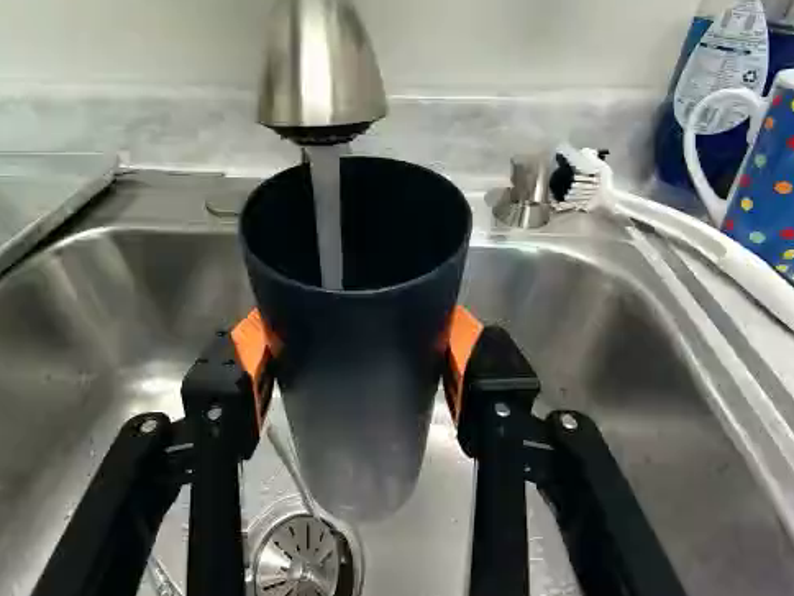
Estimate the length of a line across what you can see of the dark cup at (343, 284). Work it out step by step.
Physical size: about 14.0 cm
Opposite edges: (305, 479), (369, 159)
Size in pixels = sqrt((369 - 305)^2 + (479 - 159)^2) = 326 px
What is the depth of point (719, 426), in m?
0.218
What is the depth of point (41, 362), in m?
0.359
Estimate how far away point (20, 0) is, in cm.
41.4
